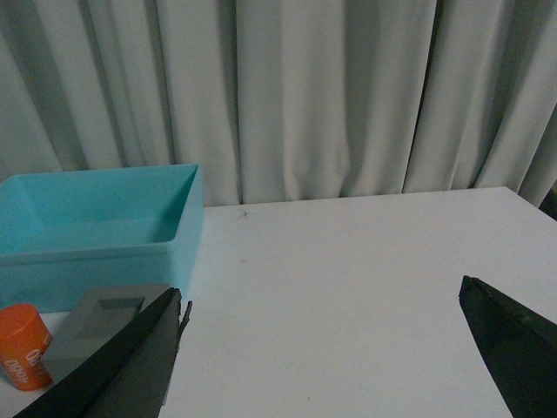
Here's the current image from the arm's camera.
- in-plane offset from the tool axis to the small orange cylinder (centimeters; count left and up as positive): +25, -20
- the small orange cylinder depth along approach from the jaw tips (centimeters): 15
